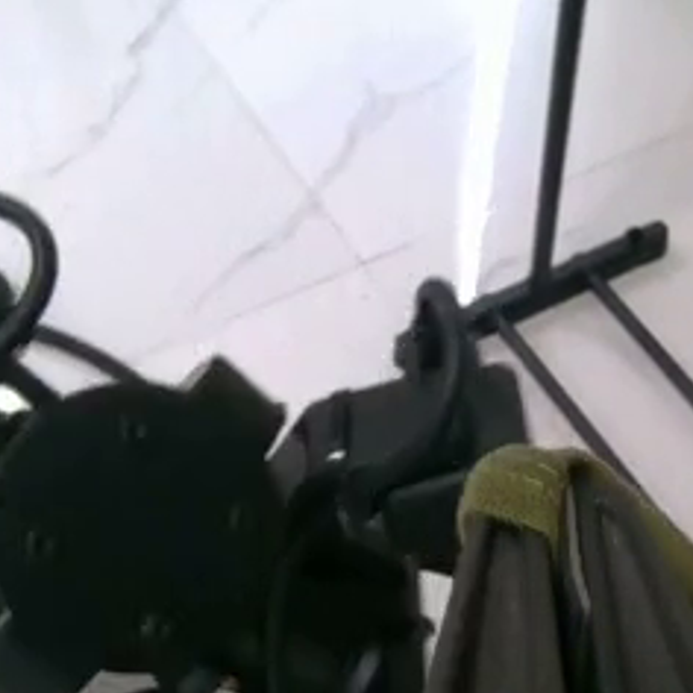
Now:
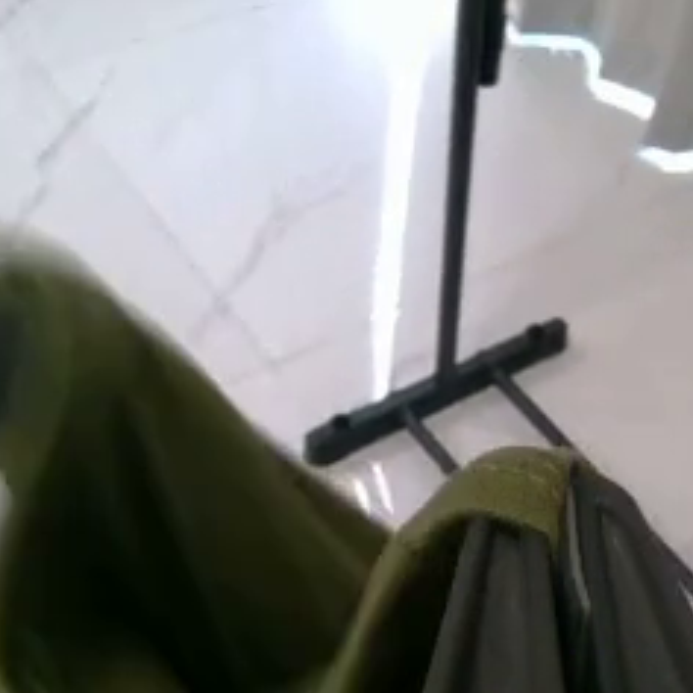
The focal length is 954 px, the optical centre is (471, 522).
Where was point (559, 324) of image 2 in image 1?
[659, 228]
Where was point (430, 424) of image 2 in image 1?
[522, 329]
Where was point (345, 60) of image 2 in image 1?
out of view
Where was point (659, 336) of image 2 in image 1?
out of view
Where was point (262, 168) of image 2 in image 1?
[356, 58]
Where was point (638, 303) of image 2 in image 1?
out of view
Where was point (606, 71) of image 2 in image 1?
out of view
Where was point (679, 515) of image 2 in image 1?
out of view
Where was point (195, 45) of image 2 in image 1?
out of view
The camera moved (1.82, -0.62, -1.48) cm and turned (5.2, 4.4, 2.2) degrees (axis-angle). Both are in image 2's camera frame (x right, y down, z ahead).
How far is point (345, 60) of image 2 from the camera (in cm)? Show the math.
Match in image 1: out of view, so can't triangulate
Depth ≈ 167.1 cm
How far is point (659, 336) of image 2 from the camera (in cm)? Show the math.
Match in image 1: out of view, so can't triangulate
Depth ≈ 136.4 cm
